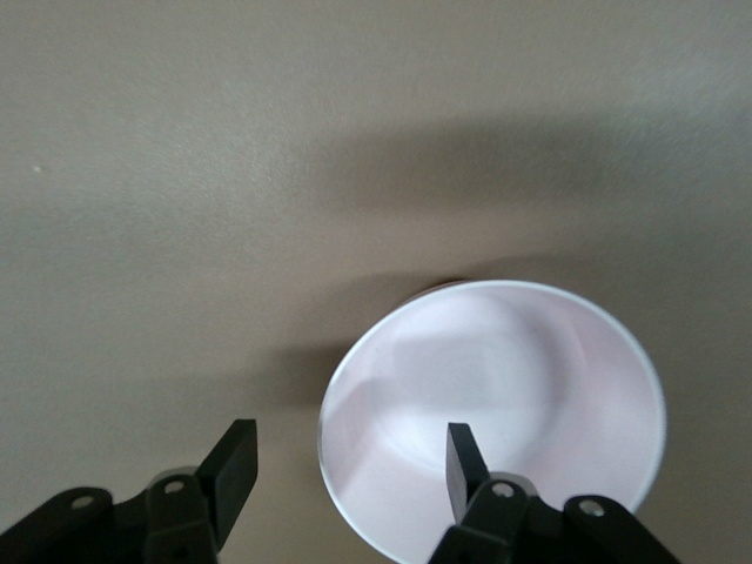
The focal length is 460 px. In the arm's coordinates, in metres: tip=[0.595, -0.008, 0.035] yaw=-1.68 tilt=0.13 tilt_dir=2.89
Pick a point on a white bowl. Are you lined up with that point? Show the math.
White bowl: at (523, 361)
Going straight down, the gripper lands at: (354, 433)
Error right in the picture ≈ 0.071 m
Error up in the picture ≈ 0.023 m
Picture right, in the arm's axes = (cos(yaw), sin(yaw)) = (cos(-1.68), sin(-1.68)) = (-0.109, -0.994)
Picture up, in the arm's axes = (-sin(yaw), cos(yaw)) = (0.994, -0.109)
Move = error right · picture right + error up · picture up = 0.071 · (-0.109, -0.994) + 0.023 · (0.994, -0.109) = (0.015, -0.073) m
Target = tip + move = (0.595, -0.008) + (0.015, -0.073) = (0.610, -0.081) m
Distance to move = √(0.015² + (-0.073)²) = 0.075 m
Lined up (within 0.02 m)? 0.075 ≥ 0.02, so no
